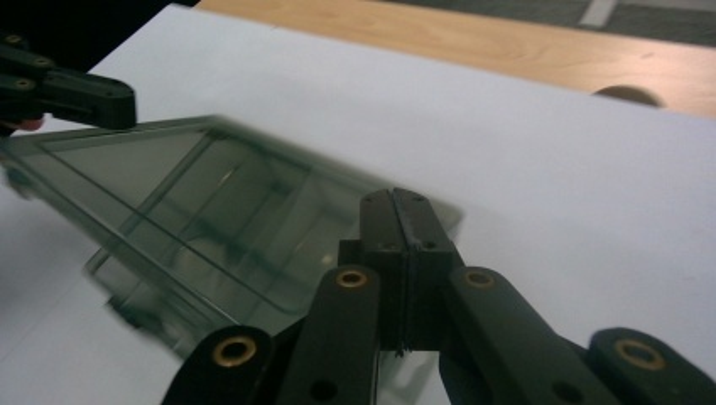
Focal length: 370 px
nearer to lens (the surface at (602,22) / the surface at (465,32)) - the surface at (465,32)
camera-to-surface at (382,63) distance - 338 millimetres
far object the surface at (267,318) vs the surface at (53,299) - the surface at (53,299)
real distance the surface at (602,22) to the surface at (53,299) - 1452 millimetres
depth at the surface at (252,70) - 377 millimetres
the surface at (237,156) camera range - 287 millimetres
